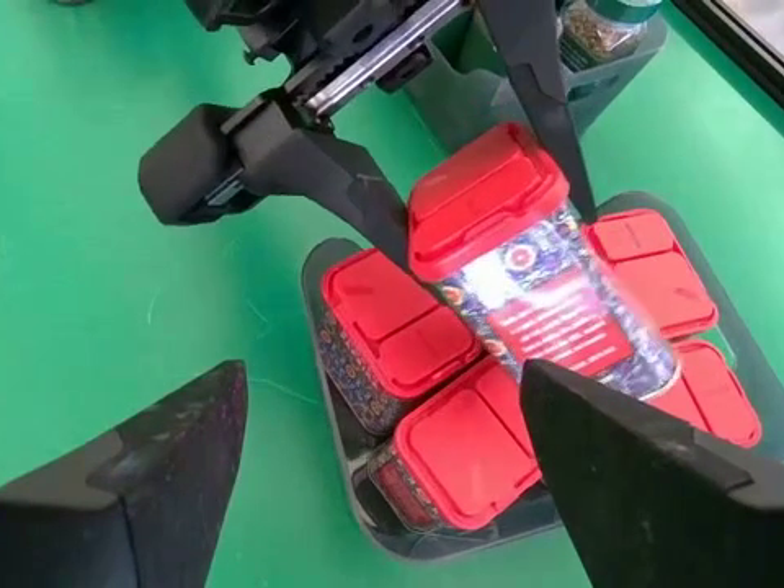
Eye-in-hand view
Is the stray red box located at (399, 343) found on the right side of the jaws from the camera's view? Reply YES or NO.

YES

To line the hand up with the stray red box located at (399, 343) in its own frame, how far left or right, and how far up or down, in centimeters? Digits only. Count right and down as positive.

1.1, 4.0

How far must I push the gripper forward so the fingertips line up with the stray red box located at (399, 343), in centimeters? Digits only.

10.2

